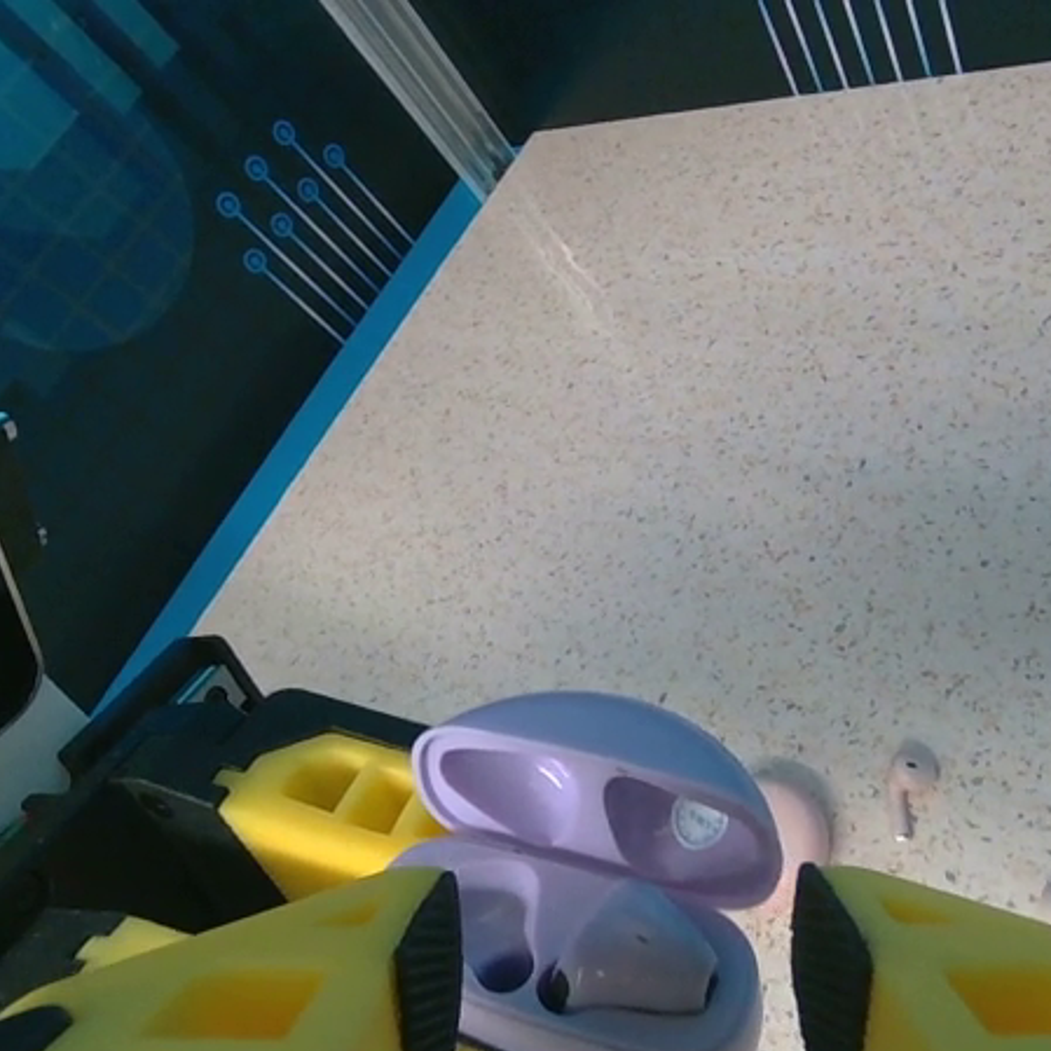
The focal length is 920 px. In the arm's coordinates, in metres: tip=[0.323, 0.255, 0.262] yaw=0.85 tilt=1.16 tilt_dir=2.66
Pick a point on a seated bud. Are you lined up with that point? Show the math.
Seated bud: at (651, 956)
Where the gripper would land if lowered vertically: (682, 940)
Error right in the picture: about -0.004 m
Error up in the picture: about -0.002 m
Picture right, in the arm's axes = (cos(yaw), sin(yaw)) = (cos(0.85), sin(0.85)) = (0.660, 0.751)
Picture up, in the arm's axes = (-sin(yaw), cos(yaw)) = (-0.751, 0.660)
Move = error right * picture right + error up * picture up = -0.004 * (0.660, 0.751) + (-0.002) * (-0.751, 0.660) = (-0.001, -0.004) m
Target = tip + move = (0.323, 0.255) + (-0.001, -0.004) = (0.322, 0.251) m
Distance to move = sqrt((-0.001)^2 + (-0.004)^2) = 0.004 m
Lined up (within 0.02 m)? 0.004 < 0.02, so yes
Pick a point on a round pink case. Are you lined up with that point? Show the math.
Round pink case: at (801, 820)
Where the gripper would land if lowered vertically: (682, 940)
Error right in the picture: about -0.055 m (as if seen from straight overhead; perspective puts the point's pixel right of the landing spot)
Error up in the picture: about 0.098 m
Picture right, in the arm's axes = (cos(yaw), sin(yaw)) = (cos(0.85), sin(0.85)) = (0.660, 0.751)
Picture up, in the arm's axes = (-sin(yaw), cos(yaw)) = (-0.751, 0.660)
Move = error right * picture right + error up * picture up = -0.055 * (0.660, 0.751) + 0.098 * (-0.751, 0.660) = (-0.110, 0.023) m
Target = tip + move = (0.323, 0.255) + (-0.110, 0.023) = (0.213, 0.278) m
Distance to move = sqrt((-0.110)^2 + 0.023^2) = 0.112 m
Lined up (within 0.02 m)? 0.112 >= 0.02, so no
